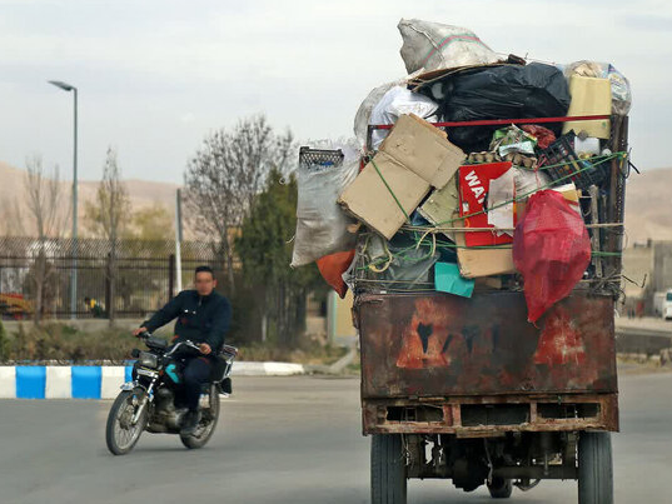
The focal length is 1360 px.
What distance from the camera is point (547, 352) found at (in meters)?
8.42

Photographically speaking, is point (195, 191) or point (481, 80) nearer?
point (481, 80)

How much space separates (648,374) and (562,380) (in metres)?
22.8

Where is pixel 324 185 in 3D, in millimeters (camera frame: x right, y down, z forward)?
(-76, -447, 9188)

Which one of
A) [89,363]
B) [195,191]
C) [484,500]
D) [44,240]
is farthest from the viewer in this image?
[195,191]

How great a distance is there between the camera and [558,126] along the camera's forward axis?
8923 millimetres

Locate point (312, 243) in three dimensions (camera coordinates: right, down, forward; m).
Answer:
(-0.16, -0.06, 9.23)

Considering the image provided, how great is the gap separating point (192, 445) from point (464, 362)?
6.73 metres

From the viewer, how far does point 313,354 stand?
36521 millimetres

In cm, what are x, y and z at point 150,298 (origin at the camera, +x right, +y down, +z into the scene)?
(-603, 151, 4441)

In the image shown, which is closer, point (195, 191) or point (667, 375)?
point (667, 375)

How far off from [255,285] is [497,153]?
27786 mm

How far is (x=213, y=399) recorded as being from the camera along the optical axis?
579 inches

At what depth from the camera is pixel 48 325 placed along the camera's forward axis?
30757 millimetres

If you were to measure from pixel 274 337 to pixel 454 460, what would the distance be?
27852 mm

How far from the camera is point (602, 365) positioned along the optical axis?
8370 mm

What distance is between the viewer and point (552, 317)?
8405mm

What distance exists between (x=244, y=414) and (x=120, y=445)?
19.7 feet

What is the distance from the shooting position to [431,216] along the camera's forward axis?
882 cm

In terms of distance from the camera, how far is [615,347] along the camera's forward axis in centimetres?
853

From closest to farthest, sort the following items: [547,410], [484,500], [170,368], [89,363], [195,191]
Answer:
[547,410] < [484,500] < [170,368] < [89,363] < [195,191]

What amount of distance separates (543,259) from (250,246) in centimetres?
2869

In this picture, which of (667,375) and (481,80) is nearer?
(481,80)
